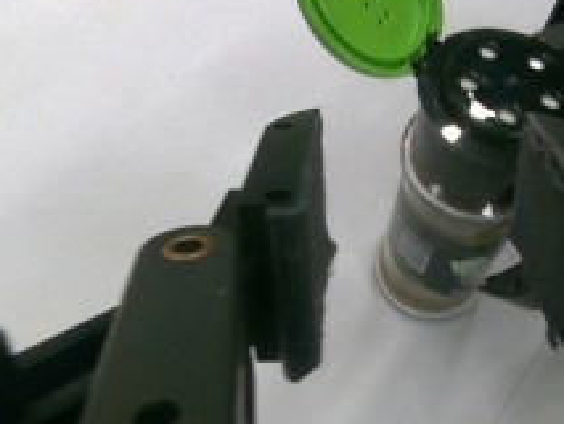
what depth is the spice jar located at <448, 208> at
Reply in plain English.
Somewhere near 14.3 centimetres.

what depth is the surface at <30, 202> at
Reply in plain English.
The surface at <30, 202> sits about 23.9 centimetres away.

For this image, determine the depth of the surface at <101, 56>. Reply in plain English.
I'd say 27.6 centimetres.

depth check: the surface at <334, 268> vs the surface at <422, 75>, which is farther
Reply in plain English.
The surface at <334, 268>, it's more distant.

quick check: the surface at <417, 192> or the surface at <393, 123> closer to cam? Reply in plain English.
The closer one is the surface at <417, 192>.

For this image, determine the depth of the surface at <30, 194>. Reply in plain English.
About 24.1 centimetres from the camera.

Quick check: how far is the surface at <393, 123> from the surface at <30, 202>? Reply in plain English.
It's about 14.8 centimetres.

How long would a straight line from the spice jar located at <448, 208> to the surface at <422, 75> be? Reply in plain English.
approx 3.4 centimetres

